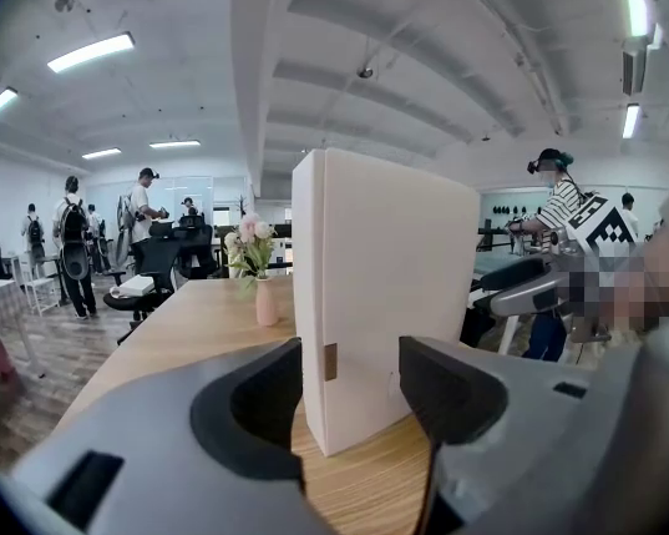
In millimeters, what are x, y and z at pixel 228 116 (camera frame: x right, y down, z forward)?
(-2563, -3438, 3288)

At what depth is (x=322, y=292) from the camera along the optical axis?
133mm

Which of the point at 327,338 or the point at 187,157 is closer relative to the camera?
the point at 327,338

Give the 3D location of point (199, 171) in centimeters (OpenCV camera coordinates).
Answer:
(-383.2, -258.2, 427.8)

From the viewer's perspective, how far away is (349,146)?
4.97 meters

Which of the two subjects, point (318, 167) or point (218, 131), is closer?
point (318, 167)

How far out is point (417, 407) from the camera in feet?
0.24

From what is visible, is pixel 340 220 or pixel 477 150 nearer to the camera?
pixel 340 220

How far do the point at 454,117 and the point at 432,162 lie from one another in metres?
2.20

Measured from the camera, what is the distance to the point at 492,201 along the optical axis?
490.1 cm

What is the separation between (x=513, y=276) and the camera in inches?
7.82

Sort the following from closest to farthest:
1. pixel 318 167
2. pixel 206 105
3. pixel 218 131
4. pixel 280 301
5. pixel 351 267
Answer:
1. pixel 318 167
2. pixel 351 267
3. pixel 280 301
4. pixel 206 105
5. pixel 218 131

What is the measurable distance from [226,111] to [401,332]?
5241 millimetres

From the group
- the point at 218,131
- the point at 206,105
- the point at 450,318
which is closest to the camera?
the point at 450,318

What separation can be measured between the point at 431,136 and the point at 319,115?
3335mm

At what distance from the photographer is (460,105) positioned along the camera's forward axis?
2.71m

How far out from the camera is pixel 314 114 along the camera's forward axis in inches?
144.58

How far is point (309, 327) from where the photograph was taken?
146 mm

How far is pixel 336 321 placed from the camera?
0.14 m

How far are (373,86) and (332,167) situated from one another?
4.32 meters

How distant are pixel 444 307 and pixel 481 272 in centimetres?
112.5

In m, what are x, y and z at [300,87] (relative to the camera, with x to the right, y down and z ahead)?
(-0.727, -3.457, 2.698)

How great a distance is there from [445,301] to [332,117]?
523.0 centimetres
